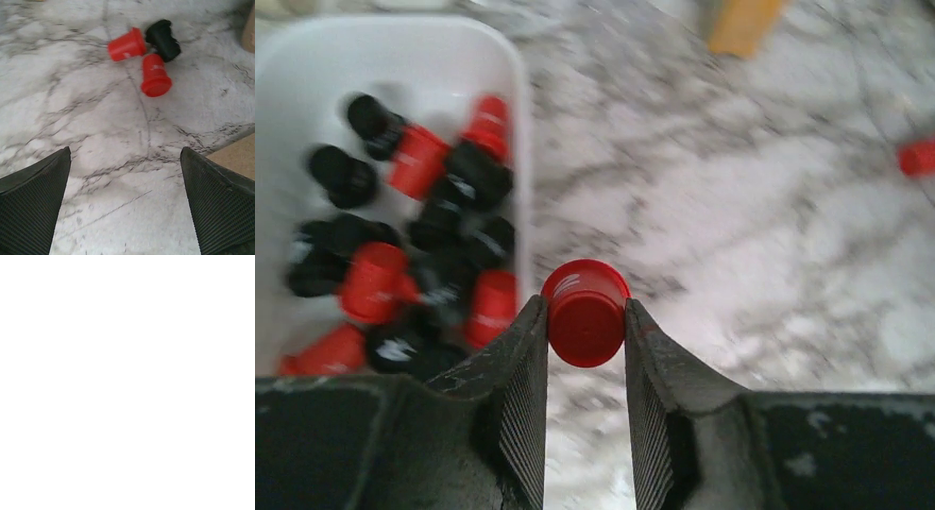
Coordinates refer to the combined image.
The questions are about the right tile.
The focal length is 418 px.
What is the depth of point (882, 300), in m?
0.30
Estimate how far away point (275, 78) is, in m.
0.25
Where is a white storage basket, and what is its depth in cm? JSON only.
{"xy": [413, 42], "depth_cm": 26.5}
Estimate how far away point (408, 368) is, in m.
0.23
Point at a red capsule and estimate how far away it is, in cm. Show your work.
Pixel: (585, 319)
Edge pixels: (548, 313), (624, 313)
Size in pixels = 624 - 548 = 76 px
Actual size: about 2.3 cm
Distance from the camera = focal length * actual size / size in pixels = 418 * 2.3 / 76 = 12.7 cm
